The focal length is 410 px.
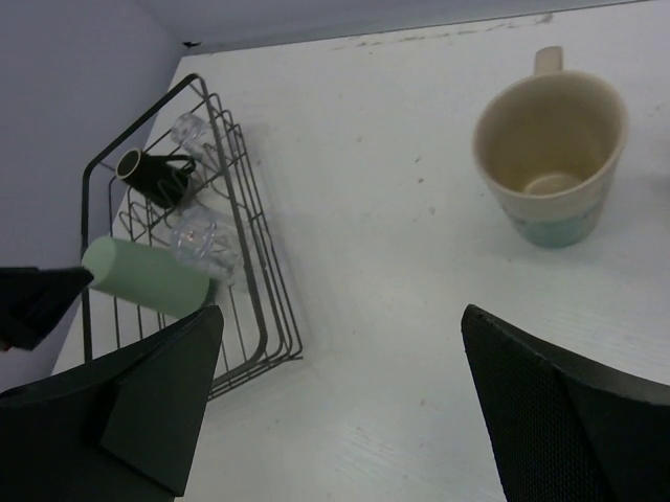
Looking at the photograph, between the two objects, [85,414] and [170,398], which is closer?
[85,414]

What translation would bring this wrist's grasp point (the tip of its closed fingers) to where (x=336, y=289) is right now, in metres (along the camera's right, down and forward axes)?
(-0.006, 0.018, 0.318)

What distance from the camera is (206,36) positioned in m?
0.762

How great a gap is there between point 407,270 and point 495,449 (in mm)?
319

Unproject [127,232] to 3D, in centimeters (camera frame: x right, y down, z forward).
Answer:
(-37.6, -4.3, 71.2)

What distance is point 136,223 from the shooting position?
70.5cm

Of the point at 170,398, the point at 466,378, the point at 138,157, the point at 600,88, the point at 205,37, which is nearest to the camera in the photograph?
the point at 170,398

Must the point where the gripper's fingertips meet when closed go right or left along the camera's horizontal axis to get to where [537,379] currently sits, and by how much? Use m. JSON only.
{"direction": "right", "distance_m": 0.044}

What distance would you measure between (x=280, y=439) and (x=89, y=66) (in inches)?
26.60

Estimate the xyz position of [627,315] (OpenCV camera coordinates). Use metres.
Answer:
(0.229, 0.047, 0.328)

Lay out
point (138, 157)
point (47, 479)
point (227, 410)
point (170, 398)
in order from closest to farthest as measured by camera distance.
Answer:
point (47, 479), point (170, 398), point (227, 410), point (138, 157)

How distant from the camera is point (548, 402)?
8.6 centimetres

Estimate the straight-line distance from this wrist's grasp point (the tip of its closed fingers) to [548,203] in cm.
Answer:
18.1

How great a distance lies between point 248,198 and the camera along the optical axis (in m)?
0.581

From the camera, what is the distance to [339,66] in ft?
1.857

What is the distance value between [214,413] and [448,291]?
0.323 m

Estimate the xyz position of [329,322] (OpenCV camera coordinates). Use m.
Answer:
(-0.016, 0.073, 0.460)

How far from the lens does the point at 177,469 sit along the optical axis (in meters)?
0.109

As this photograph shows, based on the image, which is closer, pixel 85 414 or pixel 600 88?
pixel 85 414

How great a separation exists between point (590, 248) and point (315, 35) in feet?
1.653

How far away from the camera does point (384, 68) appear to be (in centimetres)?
52.5

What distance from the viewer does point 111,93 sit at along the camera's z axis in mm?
722

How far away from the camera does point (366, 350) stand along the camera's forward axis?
43.0 cm

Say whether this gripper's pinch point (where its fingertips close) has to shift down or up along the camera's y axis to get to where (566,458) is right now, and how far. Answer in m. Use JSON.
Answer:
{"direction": "down", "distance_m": 0.021}

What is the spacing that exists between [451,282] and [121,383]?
1.170ft

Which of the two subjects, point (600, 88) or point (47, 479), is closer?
point (47, 479)

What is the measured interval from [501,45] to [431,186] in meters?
0.179
